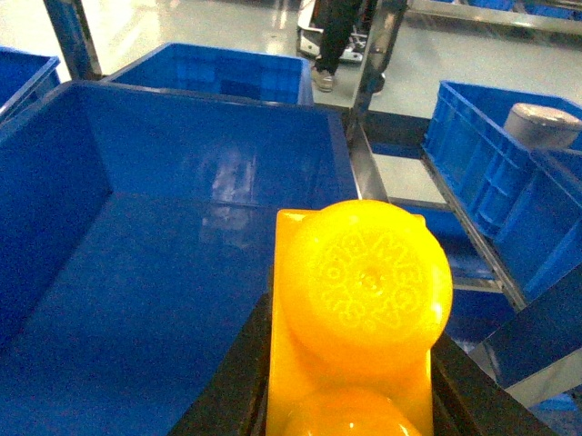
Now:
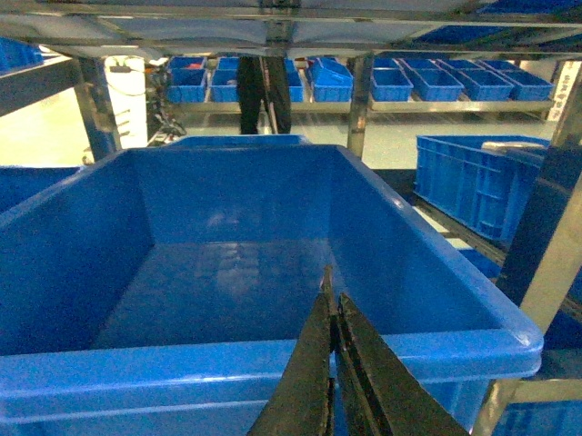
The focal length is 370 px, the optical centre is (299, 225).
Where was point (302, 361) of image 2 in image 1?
on the gripper
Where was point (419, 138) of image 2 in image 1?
[442, 85]
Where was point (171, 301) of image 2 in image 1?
[116, 280]
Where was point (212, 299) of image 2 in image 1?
[161, 283]
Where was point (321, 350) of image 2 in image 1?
on the gripper
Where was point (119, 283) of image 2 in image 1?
[60, 253]
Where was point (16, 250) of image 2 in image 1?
out of view
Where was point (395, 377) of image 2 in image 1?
on the gripper
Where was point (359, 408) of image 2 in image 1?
on the gripper
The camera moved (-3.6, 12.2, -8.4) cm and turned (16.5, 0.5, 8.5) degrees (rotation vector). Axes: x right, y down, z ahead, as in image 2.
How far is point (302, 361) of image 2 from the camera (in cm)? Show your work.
Same point in image 1: it moves with the camera, so can't triangulate
Depth ≈ 7.4 cm
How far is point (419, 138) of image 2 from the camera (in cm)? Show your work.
Same point in image 1: (442, 85)
Lens distortion: small
Corrected for the turn = (442, 85) rotated by (-16.5, -0.5, -8.5) degrees = (416, 180)
Shift in y = 180 - 138 = 42 px
Pixels from centre = 180 - 225 = -45 px
Depth = (focal length * move down - pixels from centre * move ahead) / shift = (370 * 12.2 - (-45) * (-8.4)) / 42 = (4514 - 378) / 42 = 4136 / 42 = 98.5 cm
